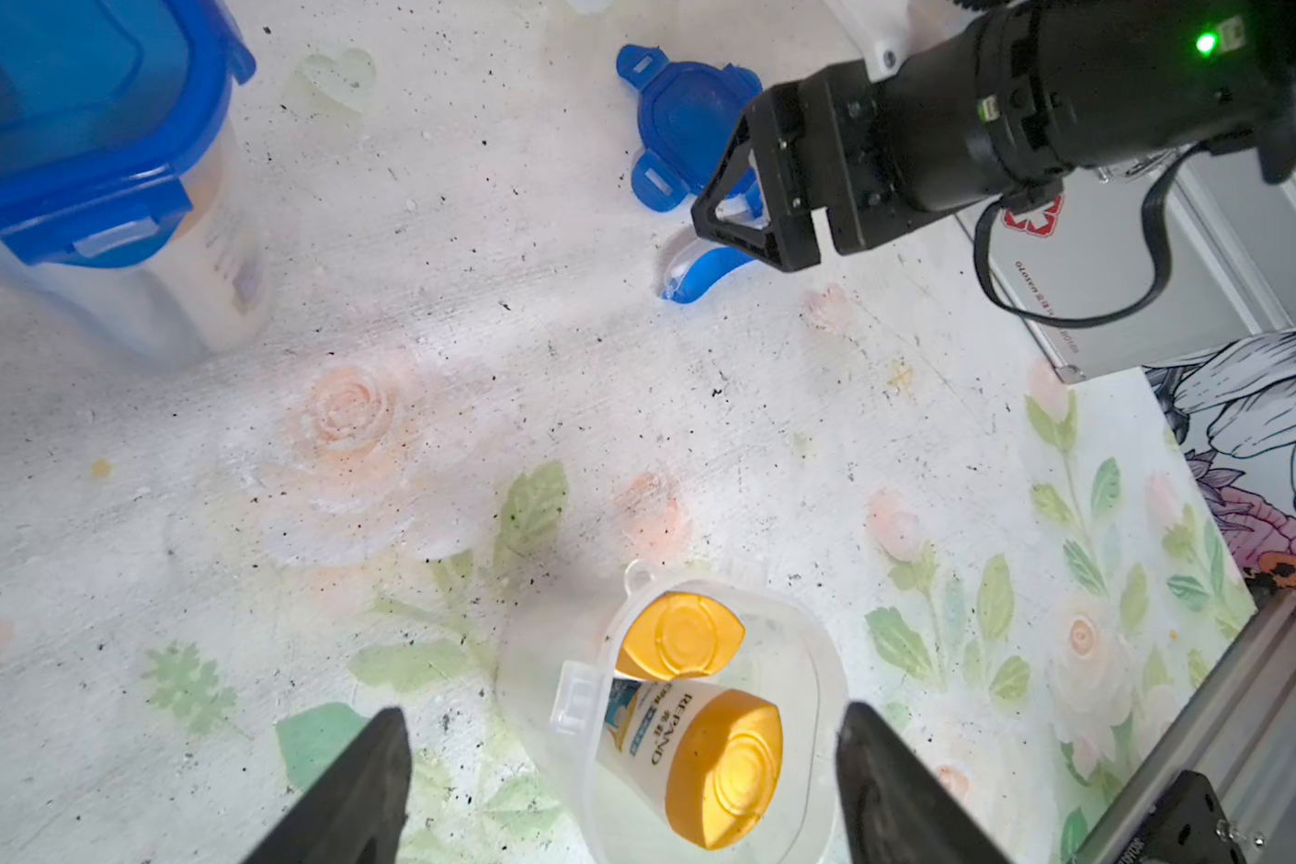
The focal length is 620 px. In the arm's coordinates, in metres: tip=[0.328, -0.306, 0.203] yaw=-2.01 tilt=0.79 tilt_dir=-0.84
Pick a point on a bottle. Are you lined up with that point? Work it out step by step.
Bottle: pixel (684, 635)
Spot straight below the gripper: (467, 626)
Gap right in the picture ≈ 0.044 m
Gap up in the picture ≈ 0.007 m
Picture right, in the arm's axes = (cos(yaw), sin(yaw)) = (cos(-2.01), sin(-2.01)) = (-0.425, -0.905)
Picture up, in the arm's axes = (-sin(yaw), cos(yaw)) = (0.905, -0.425)
Move = gap right * picture right + gap up * picture up = 0.044 * (-0.425, -0.905) + 0.007 * (0.905, -0.425) = (-0.012, -0.043) m
Goal = tip + move = (0.328, -0.306) + (-0.012, -0.043) = (0.316, -0.349) m
Distance to move = sqrt((-0.012)^2 + (-0.043)^2) = 0.045 m
Lined up (within 0.02 m)? 0.045 >= 0.02, so no
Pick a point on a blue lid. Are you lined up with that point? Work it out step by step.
Blue lid: pixel (690, 96)
Spot straight below the gripper: (467, 626)
Gap right in the picture ≈ 0.116 m
Gap up in the picture ≈ 0.285 m
Picture right, in the arm's axes = (cos(yaw), sin(yaw)) = (cos(-2.01), sin(-2.01)) = (-0.425, -0.905)
Picture up, in the arm's axes = (-sin(yaw), cos(yaw)) = (0.905, -0.425)
Move = gap right * picture right + gap up * picture up = 0.116 * (-0.425, -0.905) + 0.285 * (0.905, -0.425) = (0.209, -0.226) m
Goal = tip + move = (0.328, -0.306) + (0.209, -0.226) = (0.537, -0.532) m
Distance to move = sqrt(0.209^2 + (-0.226)^2) = 0.308 m
Lined up (within 0.02 m)? 0.308 >= 0.02, so no
